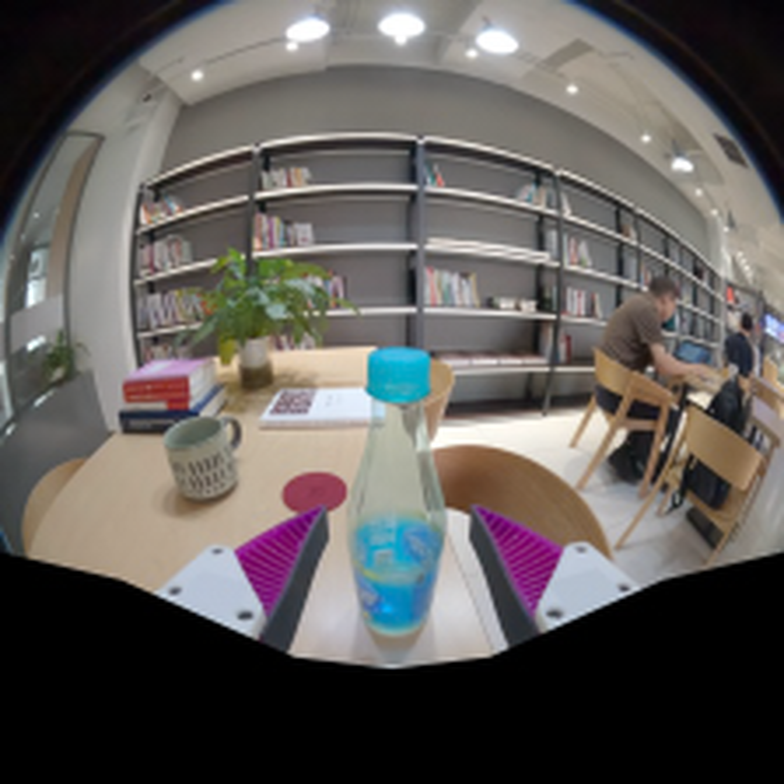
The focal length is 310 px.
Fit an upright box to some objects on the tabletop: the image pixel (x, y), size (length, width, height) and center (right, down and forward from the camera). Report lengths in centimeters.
1. clear bottle: [397, 502], [5.5, 3.5, 22.8], [0.2, 9.6, 16.9] cm

